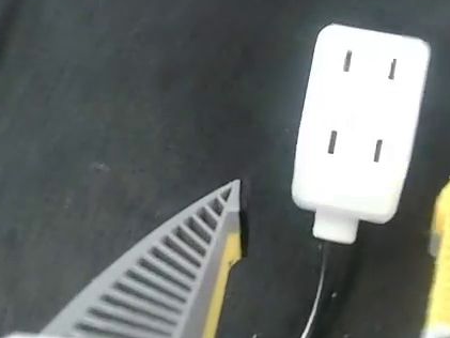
Question: What does the single socket measure across?
(A) 2.3 in (B) 0.5 in (C) 1.1 in
Answer: C

Question: What's the depth to the single socket?
(A) 1.9 in (B) 4.7 in (C) 3.0 in
Answer: B

